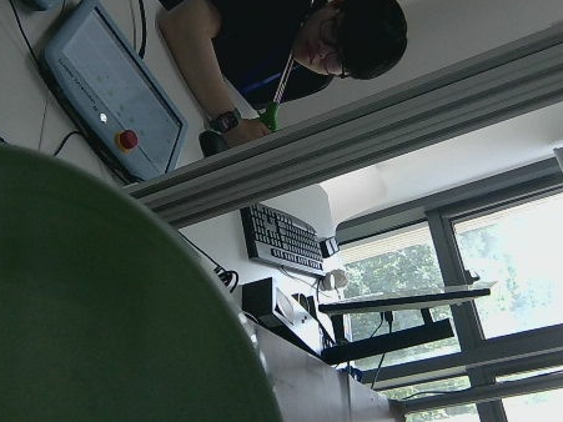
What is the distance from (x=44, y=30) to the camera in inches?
32.59

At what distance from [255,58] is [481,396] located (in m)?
0.98

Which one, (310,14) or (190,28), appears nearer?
(190,28)

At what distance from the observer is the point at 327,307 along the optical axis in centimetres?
115.9

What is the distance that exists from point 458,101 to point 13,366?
38.4 centimetres

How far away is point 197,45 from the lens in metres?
1.18

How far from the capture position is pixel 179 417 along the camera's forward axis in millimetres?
203

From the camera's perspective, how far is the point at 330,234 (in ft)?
6.08

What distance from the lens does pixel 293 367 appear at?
104.9cm

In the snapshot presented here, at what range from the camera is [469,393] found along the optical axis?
1.47 metres

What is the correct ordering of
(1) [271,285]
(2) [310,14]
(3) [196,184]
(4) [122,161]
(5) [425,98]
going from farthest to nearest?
(2) [310,14] → (1) [271,285] → (4) [122,161] → (3) [196,184] → (5) [425,98]

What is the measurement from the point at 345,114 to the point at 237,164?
0.11 meters

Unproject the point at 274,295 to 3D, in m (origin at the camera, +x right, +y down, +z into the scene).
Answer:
(-0.015, 0.165, 1.152)

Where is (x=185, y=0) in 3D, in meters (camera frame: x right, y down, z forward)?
(-0.201, -0.441, 1.184)

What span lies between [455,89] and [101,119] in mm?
567

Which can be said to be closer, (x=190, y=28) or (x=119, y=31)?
(x=119, y=31)

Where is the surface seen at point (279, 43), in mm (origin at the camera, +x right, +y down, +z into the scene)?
(-6, -400, 1363)

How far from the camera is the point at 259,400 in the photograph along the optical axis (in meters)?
0.20

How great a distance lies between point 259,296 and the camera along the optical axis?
1151 millimetres

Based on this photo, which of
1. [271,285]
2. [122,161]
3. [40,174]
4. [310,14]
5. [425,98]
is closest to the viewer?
[40,174]

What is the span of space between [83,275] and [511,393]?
4.692 ft

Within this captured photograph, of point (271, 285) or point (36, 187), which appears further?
point (271, 285)

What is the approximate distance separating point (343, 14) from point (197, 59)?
34.5 centimetres
